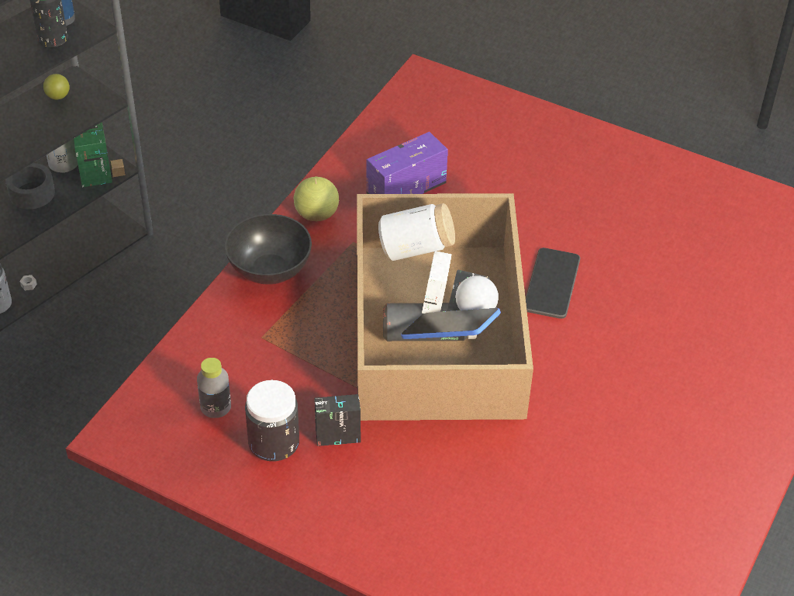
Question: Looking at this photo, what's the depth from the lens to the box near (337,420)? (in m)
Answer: 2.18 m

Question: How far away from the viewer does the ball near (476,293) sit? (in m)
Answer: 2.27 m

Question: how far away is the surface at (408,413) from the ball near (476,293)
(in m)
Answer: 0.21 m

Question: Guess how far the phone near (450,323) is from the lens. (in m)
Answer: 2.24 m

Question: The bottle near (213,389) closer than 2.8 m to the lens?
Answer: Yep

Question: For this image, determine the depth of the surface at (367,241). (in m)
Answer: 2.50 m

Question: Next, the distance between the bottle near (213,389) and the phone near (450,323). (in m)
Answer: 0.37 m

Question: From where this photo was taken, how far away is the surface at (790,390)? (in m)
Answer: 2.31 m

